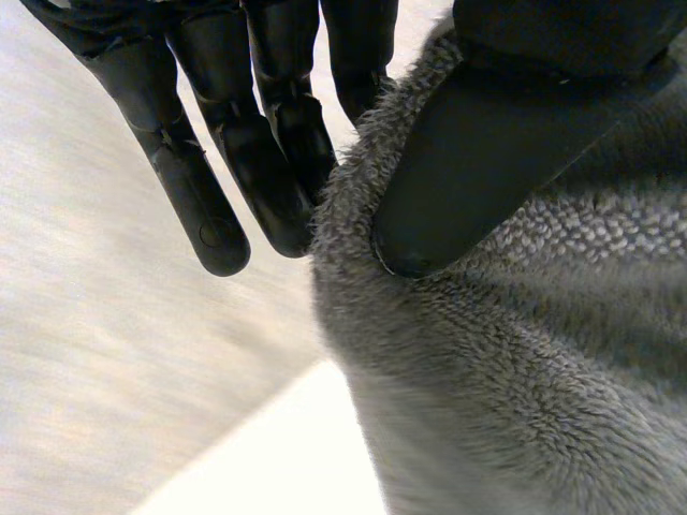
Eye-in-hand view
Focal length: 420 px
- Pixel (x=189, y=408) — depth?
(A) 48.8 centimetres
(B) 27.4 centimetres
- (A)
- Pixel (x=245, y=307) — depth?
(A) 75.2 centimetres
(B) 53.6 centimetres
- (B)
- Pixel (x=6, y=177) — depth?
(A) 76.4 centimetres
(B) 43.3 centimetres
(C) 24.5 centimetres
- (B)
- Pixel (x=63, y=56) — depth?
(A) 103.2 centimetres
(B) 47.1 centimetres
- (B)
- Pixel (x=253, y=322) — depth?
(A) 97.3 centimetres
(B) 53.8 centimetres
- (B)
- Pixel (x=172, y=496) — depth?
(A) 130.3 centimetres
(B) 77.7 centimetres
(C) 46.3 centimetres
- (C)
